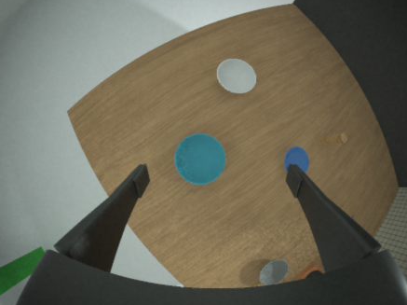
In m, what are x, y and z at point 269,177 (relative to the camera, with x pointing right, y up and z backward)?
(0.157, -0.060, -0.395)

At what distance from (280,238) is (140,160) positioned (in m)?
0.393

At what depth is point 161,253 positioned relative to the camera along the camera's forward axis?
358mm

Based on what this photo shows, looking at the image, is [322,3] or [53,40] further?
[53,40]

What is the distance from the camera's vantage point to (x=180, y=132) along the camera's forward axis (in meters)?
0.388

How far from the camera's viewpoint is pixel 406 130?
0.343m

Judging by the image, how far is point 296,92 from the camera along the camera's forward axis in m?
0.424

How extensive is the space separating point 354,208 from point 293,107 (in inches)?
15.91

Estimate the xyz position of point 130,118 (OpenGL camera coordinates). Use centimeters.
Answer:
(-17.0, 7.7, -38.1)

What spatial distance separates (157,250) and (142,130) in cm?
27.8

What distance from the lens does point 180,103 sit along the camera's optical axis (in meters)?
0.394

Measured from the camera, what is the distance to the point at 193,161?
0.380 metres

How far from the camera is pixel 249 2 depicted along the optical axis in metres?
1.312

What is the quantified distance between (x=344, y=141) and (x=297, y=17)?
515mm

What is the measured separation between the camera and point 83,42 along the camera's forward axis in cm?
113.2

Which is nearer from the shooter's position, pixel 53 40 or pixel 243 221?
pixel 243 221

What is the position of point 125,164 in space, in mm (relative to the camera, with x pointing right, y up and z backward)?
(-177, -27, -371)

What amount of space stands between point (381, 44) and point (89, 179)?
5.523 feet

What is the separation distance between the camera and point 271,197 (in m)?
0.391

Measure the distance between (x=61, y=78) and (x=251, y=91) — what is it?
1595 mm
